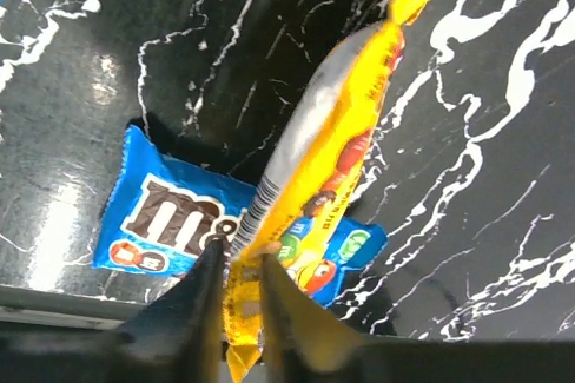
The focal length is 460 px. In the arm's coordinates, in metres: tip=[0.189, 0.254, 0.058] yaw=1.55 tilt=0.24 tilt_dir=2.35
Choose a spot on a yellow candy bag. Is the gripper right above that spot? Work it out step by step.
Yellow candy bag: at (297, 225)
Spot straight below the gripper: (240, 261)
Gap right in the image ~ 0.018 m
Gap up in the image ~ 0.015 m
Image right, in the arm's axes = (cos(yaw), sin(yaw)) = (cos(1.55), sin(1.55)) = (0.021, 1.000)
Image up, in the arm's axes = (-sin(yaw), cos(yaw)) = (-1.000, 0.021)
Move = gap right * image right + gap up * image up = 0.018 * (0.021, 1.000) + 0.015 * (-1.000, 0.021) = (-0.015, 0.018) m
New position = tip + move = (0.189, 0.254) + (-0.015, 0.018) = (0.174, 0.272) m
Distance to move = sqrt((-0.015)**2 + 0.018**2) = 0.023 m
Lined up (within 0.02 m)? 0.023 >= 0.02, so no
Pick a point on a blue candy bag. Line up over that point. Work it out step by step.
Blue candy bag: at (169, 205)
Spot straight below the gripper: (240, 261)
Gap right in the image ~ -0.021 m
Gap up in the image ~ 0.001 m
Image right, in the arm's axes = (cos(yaw), sin(yaw)) = (cos(1.55), sin(1.55)) = (0.021, 1.000)
Image up, in the arm's axes = (-sin(yaw), cos(yaw)) = (-1.000, 0.021)
Move = gap right * image right + gap up * image up = -0.021 * (0.021, 1.000) + 0.001 * (-1.000, 0.021) = (-0.001, -0.021) m
New position = tip + move = (0.189, 0.254) + (-0.001, -0.021) = (0.188, 0.233) m
Distance to move = sqrt((-0.001)**2 + (-0.021)**2) = 0.021 m
Already lined up (within 0.02 m)? 0.021 >= 0.02, so no
